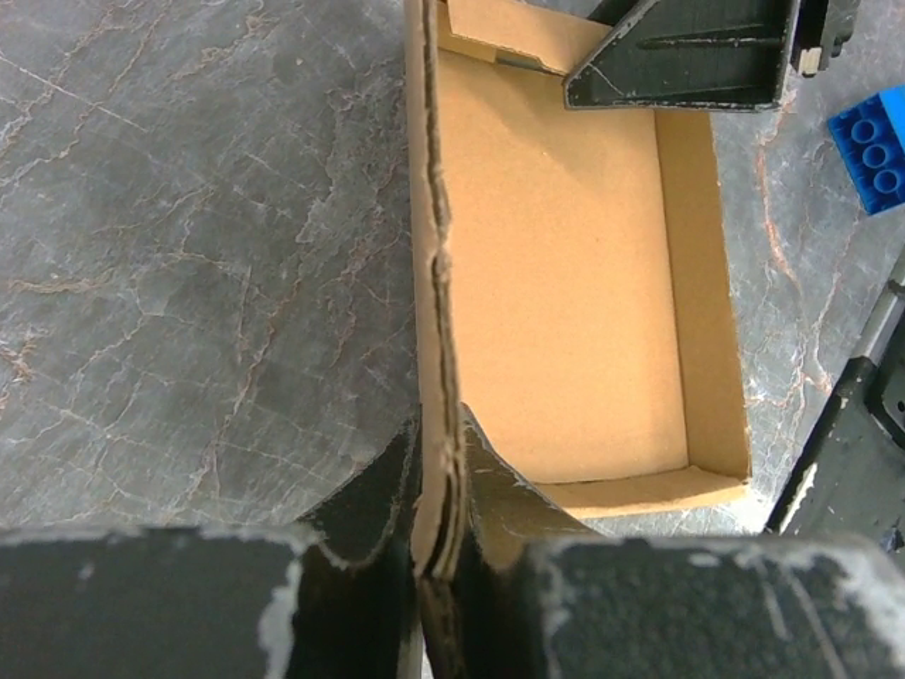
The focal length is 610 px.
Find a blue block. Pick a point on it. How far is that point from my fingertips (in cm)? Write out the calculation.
Where the fingertips would meet: pixel (437, 417), depth ≈ 14.9 cm
Blue block: pixel (874, 159), depth ≈ 35.7 cm
Forward = object depth − fingertip depth = 35.7 − 14.9 = 20.8 cm
Right of the fingertips ≈ 25.5 cm
Down from the fingertips ≈ -12.6 cm
Total distance = √(forward² + right² + down²) = √(20.8² + 25.5² + (-12.6)²) = 35.2 cm
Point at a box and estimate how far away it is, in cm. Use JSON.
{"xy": [579, 343], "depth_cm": 26.5}
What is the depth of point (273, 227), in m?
0.232
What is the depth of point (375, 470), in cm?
10.1
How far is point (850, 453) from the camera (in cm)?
32.4
